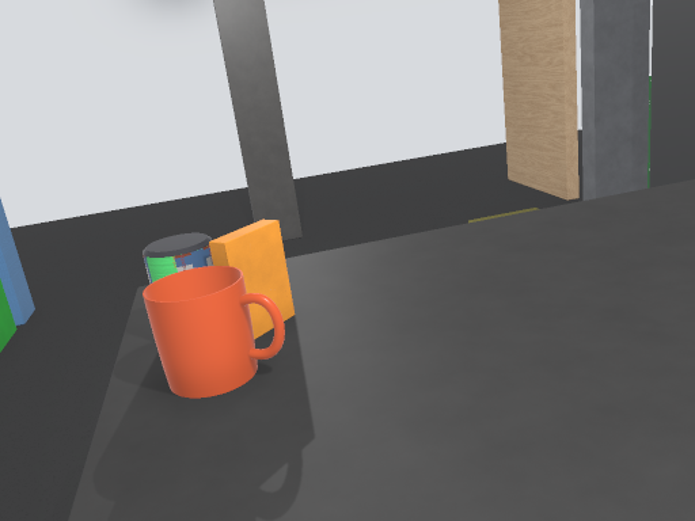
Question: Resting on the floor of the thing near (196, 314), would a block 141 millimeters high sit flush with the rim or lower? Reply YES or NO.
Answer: NO

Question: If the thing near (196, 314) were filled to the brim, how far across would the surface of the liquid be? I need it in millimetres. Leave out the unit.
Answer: 89

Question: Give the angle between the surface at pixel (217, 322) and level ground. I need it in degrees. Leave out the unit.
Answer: 89

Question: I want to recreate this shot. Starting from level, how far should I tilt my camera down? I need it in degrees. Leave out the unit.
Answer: 18

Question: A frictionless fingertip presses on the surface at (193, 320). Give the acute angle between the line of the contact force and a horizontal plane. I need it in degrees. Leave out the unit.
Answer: 1

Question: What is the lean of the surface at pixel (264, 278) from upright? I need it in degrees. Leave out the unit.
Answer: 0

